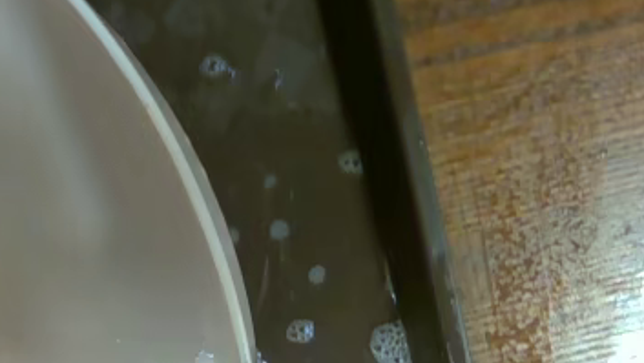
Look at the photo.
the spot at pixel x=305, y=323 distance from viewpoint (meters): 0.159
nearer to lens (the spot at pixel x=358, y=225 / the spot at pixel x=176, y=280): spot at pixel x=176, y=280
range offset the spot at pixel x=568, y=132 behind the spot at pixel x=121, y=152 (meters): 0.025
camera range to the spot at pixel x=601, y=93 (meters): 0.158
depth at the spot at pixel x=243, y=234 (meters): 0.155
